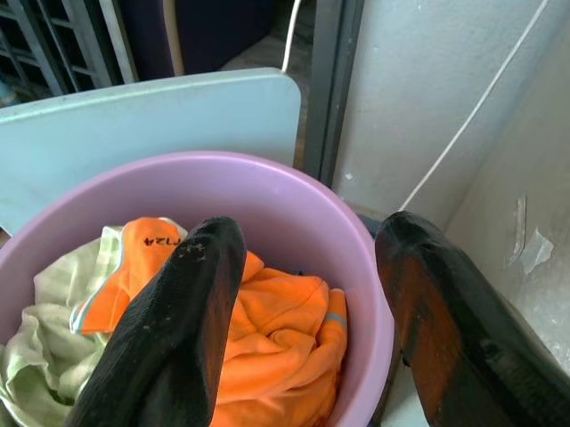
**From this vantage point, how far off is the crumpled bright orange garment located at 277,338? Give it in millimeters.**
267 mm

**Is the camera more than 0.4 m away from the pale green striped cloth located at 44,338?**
No

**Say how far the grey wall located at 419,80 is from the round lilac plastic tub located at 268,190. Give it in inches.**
20.9 in

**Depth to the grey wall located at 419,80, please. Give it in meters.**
0.747 m

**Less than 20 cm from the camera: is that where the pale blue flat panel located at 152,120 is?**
No

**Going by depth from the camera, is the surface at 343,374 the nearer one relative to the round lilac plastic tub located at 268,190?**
Yes

